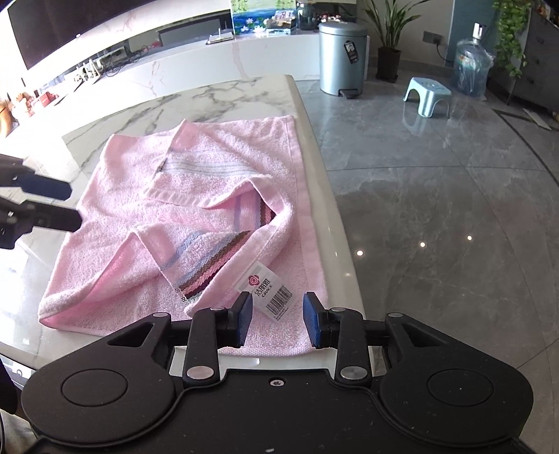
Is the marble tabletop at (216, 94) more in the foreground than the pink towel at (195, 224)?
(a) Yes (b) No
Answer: (b)
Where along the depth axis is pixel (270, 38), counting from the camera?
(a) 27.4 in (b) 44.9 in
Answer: (b)
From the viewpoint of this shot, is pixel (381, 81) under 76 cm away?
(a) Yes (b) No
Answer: (b)
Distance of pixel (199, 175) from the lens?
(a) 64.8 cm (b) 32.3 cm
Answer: (b)
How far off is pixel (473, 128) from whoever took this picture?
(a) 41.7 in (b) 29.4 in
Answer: (a)
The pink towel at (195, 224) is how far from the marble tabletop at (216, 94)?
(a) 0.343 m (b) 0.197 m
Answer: (a)
